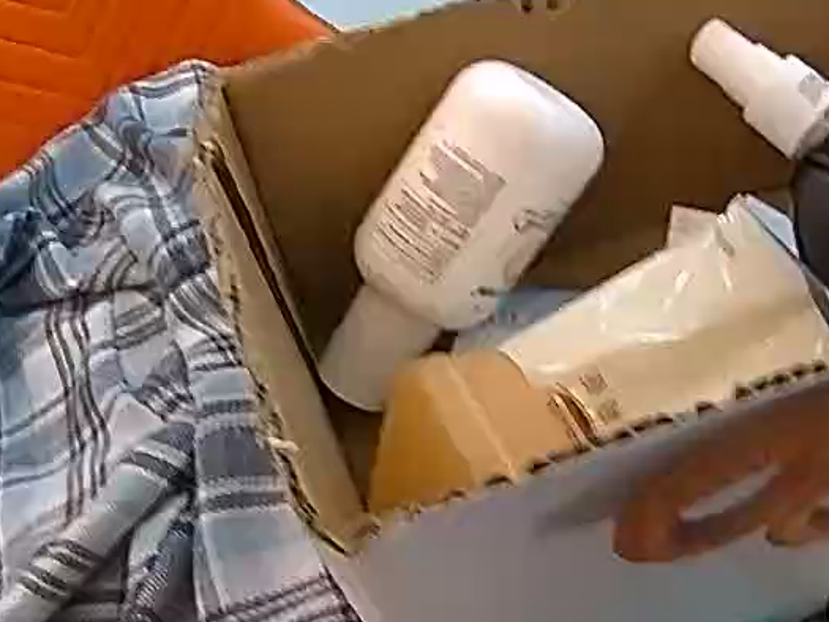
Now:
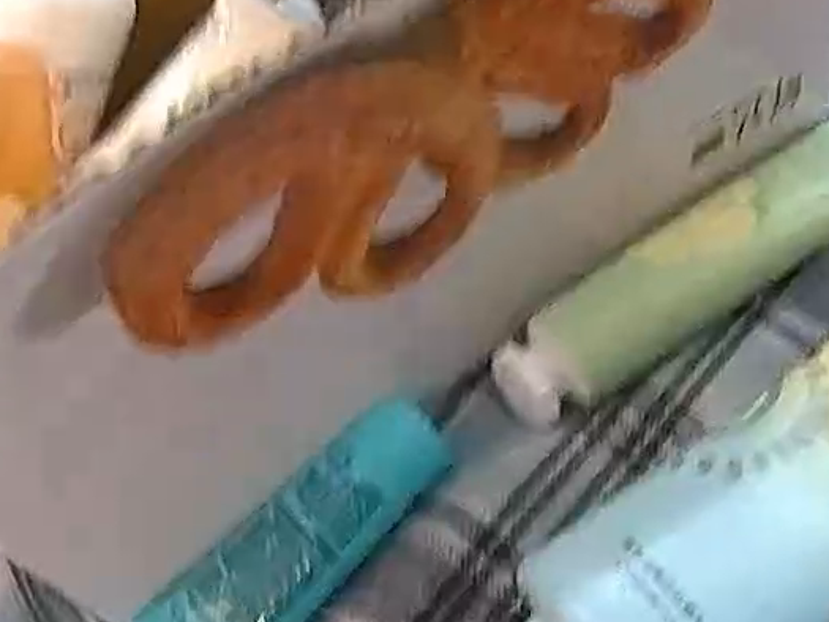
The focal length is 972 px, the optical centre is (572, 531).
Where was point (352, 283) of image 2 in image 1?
[788, 537]
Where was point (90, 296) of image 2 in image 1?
[606, 511]
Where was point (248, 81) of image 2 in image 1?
[806, 378]
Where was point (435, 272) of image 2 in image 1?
out of view
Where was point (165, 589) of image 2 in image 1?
out of view
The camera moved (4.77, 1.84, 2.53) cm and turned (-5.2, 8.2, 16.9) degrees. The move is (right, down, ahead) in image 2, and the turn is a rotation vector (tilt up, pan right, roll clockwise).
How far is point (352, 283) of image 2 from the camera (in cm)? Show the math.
Same point in image 1: (788, 537)
Lens distortion: too large to triangulate
Depth by eye: about 15.7 cm
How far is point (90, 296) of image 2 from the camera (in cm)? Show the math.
Same point in image 1: (606, 511)
Lens distortion: too large to triangulate
Depth by eye: about 12.1 cm
